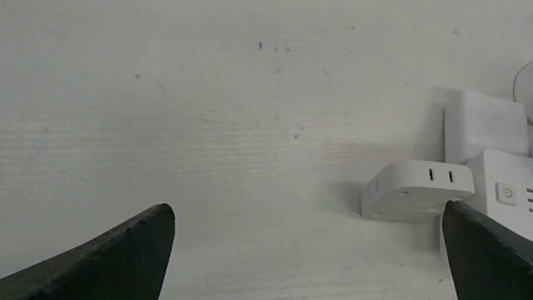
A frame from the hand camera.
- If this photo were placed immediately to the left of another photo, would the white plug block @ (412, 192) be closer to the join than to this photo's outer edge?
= yes
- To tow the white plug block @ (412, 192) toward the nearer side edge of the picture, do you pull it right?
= yes
